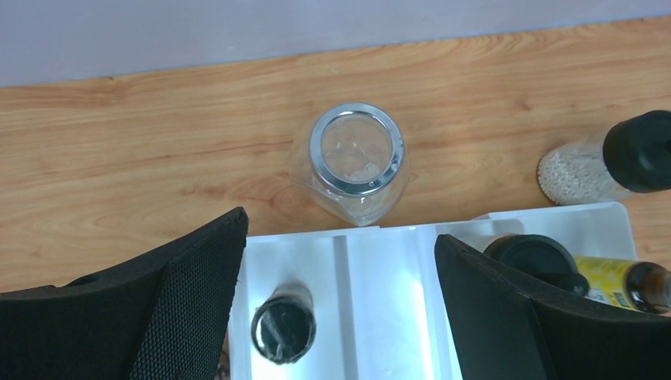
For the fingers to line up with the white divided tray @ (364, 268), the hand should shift 21 mm to the right.
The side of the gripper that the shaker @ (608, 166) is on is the right.
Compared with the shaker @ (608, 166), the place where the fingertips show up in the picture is lower.
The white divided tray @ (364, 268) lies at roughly 330 mm from the camera.
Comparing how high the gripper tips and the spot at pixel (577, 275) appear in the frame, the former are higher.
